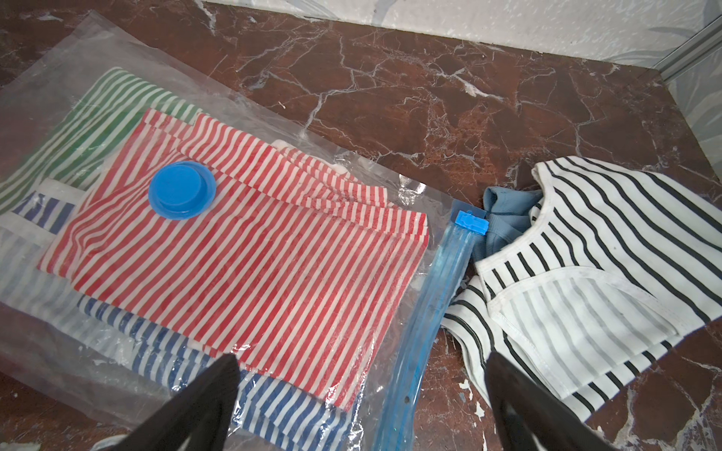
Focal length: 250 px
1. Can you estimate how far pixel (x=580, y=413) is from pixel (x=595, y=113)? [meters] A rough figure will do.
approximately 0.43 meters
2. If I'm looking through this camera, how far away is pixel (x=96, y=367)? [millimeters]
approximately 200 millimeters
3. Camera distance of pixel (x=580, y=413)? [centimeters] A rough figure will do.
approximately 23 centimeters
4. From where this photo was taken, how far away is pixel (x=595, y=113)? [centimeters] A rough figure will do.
approximately 42 centimeters
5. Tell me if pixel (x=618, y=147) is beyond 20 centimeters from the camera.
yes
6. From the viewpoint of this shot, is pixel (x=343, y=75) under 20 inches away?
yes
